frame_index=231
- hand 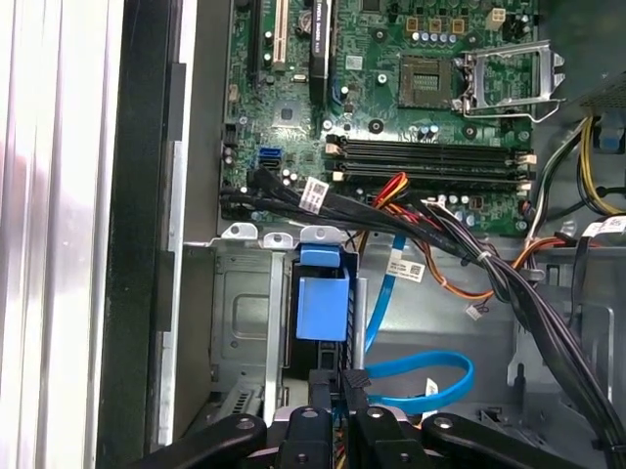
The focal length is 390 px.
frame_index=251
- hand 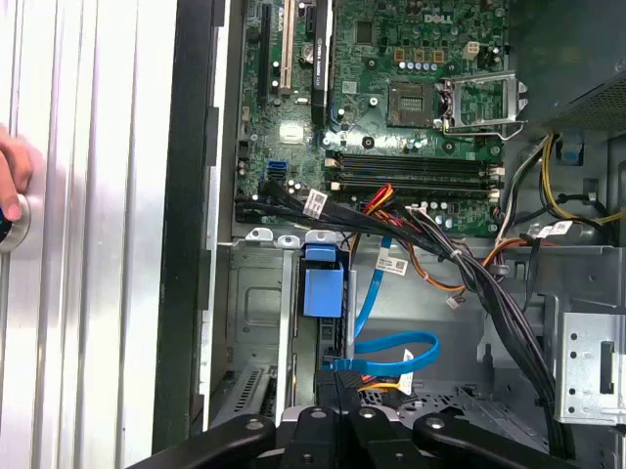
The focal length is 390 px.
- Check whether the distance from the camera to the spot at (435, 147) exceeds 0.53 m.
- No
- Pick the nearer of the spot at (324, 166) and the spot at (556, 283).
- The spot at (556, 283)
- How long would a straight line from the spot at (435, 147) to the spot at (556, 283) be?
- 0.158 m
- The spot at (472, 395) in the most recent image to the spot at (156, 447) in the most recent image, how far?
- 0.283 m
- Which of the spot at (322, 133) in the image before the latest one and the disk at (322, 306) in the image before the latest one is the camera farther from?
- The spot at (322, 133) in the image before the latest one
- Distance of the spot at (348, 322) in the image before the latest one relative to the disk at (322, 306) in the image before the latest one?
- 0.018 m
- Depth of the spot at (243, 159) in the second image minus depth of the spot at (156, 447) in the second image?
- 0.159 m
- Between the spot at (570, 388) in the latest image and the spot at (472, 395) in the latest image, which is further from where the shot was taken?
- The spot at (472, 395) in the latest image
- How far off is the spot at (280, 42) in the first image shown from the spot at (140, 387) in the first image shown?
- 0.263 m
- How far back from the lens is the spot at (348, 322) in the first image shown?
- 0.174 m
